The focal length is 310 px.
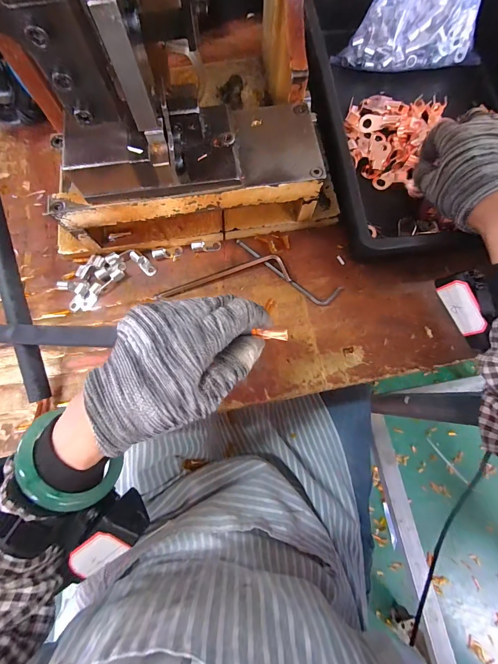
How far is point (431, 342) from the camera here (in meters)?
0.313

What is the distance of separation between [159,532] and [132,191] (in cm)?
34.3

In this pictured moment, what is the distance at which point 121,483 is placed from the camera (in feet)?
1.224

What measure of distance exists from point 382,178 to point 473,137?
106mm

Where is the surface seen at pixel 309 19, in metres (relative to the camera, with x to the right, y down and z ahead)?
(0.069, -0.359, 0.326)

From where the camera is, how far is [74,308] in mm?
316

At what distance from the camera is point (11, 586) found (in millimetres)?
202

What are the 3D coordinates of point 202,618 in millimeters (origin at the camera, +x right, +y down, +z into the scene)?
(-28, 169, 195)

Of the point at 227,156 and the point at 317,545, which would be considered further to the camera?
the point at 317,545

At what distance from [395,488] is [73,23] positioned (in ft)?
2.835

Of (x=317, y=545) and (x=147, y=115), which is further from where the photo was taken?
(x=317, y=545)

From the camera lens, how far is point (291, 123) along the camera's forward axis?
265 millimetres

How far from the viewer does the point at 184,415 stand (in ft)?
0.609

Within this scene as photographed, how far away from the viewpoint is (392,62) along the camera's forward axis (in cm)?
35.3

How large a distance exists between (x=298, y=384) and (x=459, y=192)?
0.216 metres

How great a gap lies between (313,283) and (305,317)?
3.8 cm

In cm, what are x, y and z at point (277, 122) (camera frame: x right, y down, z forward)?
(2.5, -19.2, 26.5)

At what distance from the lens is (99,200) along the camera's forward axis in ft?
0.803

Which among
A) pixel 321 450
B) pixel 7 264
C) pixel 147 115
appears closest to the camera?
pixel 147 115

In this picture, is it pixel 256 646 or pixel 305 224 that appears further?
pixel 305 224

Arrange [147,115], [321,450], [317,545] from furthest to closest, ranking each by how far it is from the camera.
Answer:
[321,450] > [317,545] > [147,115]

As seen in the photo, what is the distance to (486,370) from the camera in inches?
9.16

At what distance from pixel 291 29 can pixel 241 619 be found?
44.8cm
